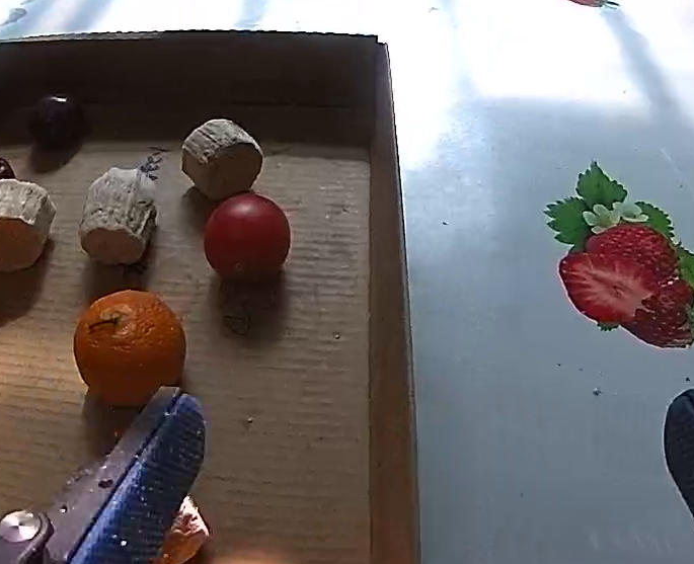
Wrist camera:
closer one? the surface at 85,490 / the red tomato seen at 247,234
The surface at 85,490

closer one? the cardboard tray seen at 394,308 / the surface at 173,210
The cardboard tray seen at 394,308

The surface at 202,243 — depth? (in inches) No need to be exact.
About 9 in

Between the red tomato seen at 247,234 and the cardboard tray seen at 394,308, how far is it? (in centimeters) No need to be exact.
About 5 cm

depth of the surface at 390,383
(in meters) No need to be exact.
About 0.18 m

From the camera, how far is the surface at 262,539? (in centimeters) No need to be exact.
About 17 cm

